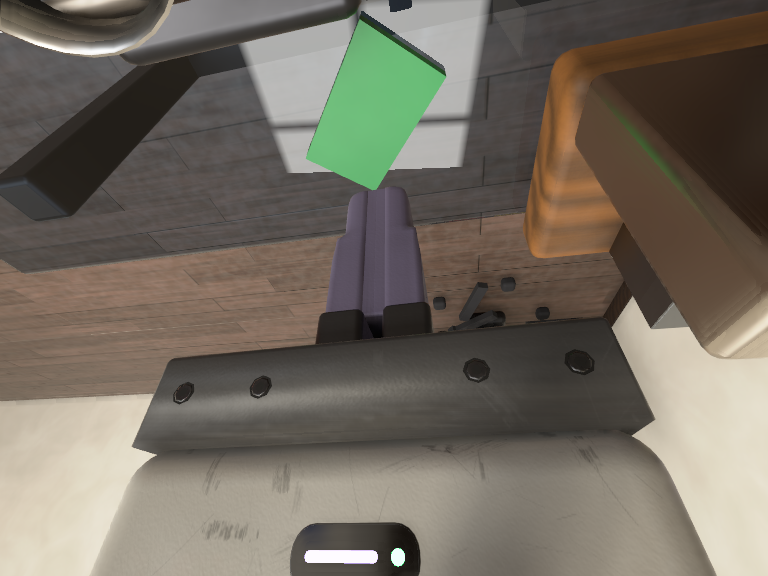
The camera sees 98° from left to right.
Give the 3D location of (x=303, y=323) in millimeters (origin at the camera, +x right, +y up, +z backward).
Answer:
(-515, -227, -2137)

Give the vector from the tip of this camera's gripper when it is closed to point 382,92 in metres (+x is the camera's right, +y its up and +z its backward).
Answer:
(-0.002, 0.147, -0.160)

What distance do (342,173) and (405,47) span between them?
0.127m

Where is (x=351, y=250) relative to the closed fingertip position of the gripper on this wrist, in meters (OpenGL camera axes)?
(-0.011, -0.012, 0.032)

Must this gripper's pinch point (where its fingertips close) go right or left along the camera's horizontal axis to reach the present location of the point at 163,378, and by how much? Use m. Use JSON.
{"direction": "left", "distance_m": 0.050}

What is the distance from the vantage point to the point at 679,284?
0.494 ft

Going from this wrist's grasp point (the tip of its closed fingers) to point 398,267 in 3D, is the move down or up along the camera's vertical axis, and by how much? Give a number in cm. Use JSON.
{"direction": "down", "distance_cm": 1.7}

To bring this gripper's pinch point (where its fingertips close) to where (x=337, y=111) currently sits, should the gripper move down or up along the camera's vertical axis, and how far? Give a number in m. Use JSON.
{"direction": "up", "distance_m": 0.137}

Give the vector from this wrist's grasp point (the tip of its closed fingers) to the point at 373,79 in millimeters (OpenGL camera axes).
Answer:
(-10, 153, -152)

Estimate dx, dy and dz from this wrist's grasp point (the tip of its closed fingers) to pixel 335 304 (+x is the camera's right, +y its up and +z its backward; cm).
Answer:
(-1.4, -2.7, 4.3)

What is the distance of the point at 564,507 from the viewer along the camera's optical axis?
0.153 feet

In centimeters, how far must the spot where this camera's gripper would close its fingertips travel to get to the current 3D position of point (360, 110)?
22.2

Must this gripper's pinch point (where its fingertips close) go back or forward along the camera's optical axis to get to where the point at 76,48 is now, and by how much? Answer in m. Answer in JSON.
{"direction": "forward", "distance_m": 0.021}

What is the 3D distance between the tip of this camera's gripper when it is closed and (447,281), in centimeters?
167.3

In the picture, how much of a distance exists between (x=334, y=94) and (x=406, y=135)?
7.4 centimetres

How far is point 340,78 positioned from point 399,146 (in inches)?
3.11

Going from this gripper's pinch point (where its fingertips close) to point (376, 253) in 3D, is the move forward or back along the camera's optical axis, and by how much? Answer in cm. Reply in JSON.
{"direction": "back", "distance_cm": 3.4}

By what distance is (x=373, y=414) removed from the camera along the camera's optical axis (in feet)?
0.199

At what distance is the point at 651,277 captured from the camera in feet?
0.974

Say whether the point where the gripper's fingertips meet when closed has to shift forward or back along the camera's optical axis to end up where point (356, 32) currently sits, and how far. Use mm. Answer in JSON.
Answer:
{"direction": "forward", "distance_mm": 127}
